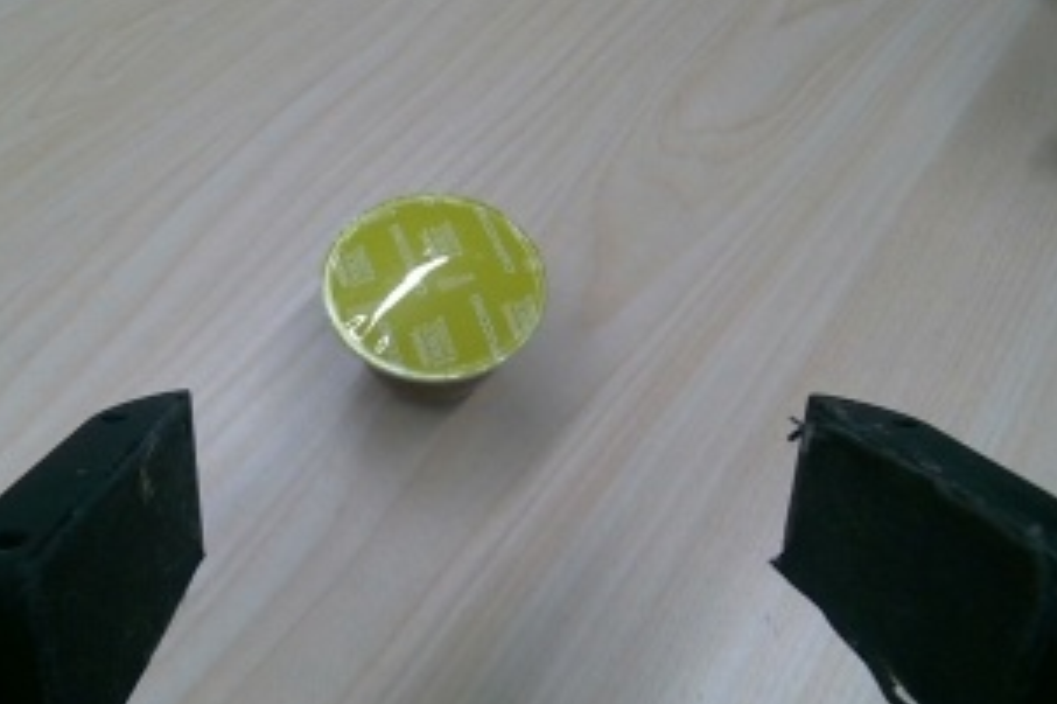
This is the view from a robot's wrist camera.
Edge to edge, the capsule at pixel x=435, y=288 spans 5.2 cm.
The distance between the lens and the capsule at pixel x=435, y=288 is 17.8 cm.
